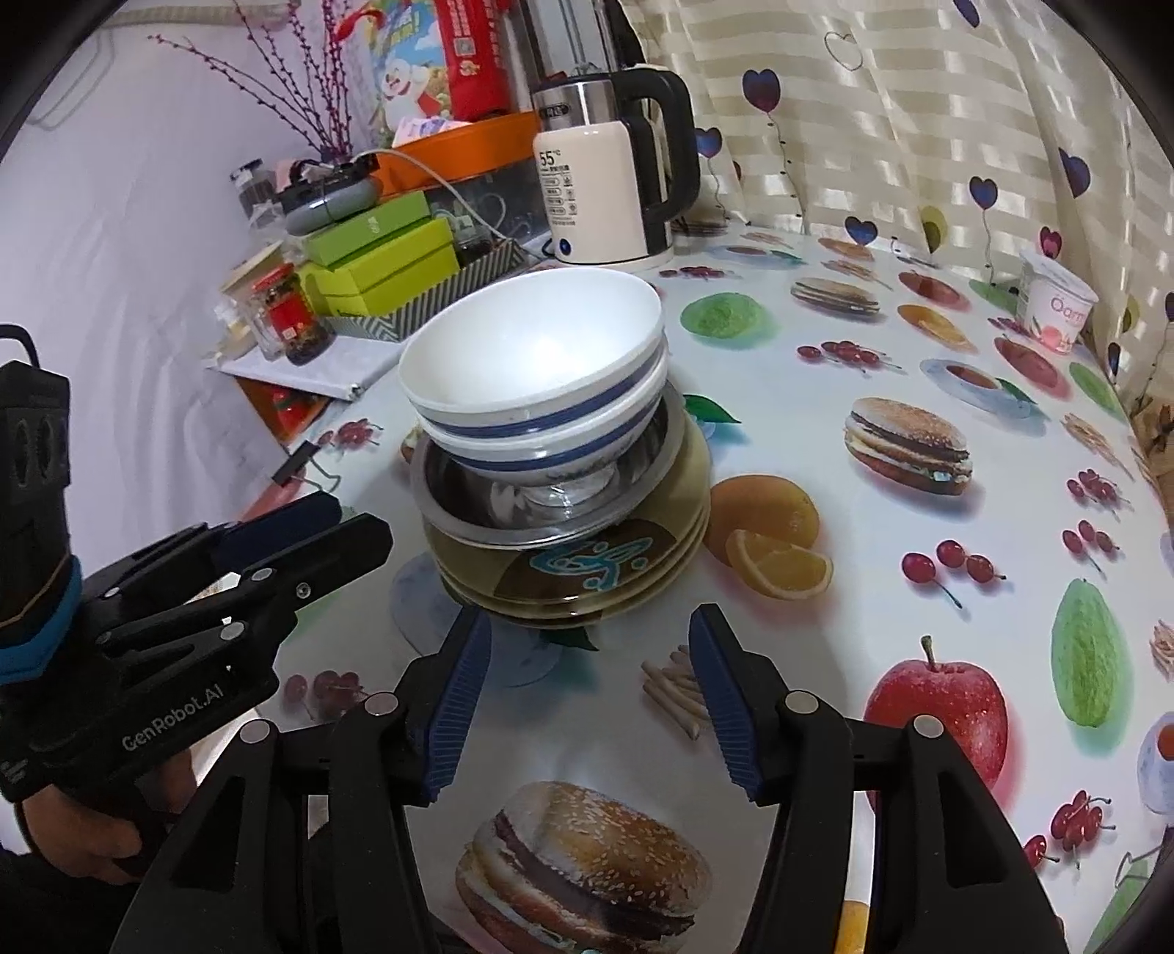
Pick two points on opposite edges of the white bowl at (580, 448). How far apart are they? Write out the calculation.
True size ≈ 8.1 cm
Edges: (458, 462), (660, 399)
Size in the image = √((660 − 458)² + (462 − 399)²) = 212 px
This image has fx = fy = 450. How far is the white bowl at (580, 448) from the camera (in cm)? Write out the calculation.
Distance from the camera = focal length × true size ÷ size in the image = 450 × 8.1 ÷ 212 = 17.2 cm
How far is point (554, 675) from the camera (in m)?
0.189
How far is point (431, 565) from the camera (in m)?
0.243
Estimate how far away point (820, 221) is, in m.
0.474
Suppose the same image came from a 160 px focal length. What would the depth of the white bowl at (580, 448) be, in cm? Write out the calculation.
Distance from the camera = focal length × true size ÷ size in the image = 160 × 8.1 ÷ 212 = 6.1 cm
